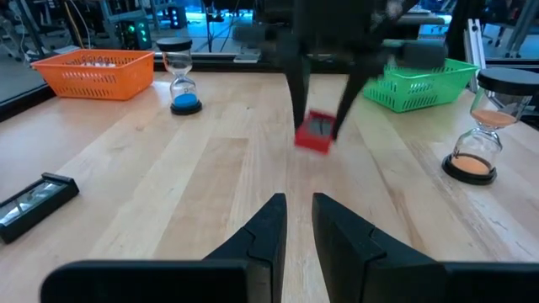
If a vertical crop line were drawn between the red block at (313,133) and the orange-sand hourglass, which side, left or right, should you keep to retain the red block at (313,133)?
left

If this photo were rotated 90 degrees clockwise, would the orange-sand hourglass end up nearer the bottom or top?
bottom

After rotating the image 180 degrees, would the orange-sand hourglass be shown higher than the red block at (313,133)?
no

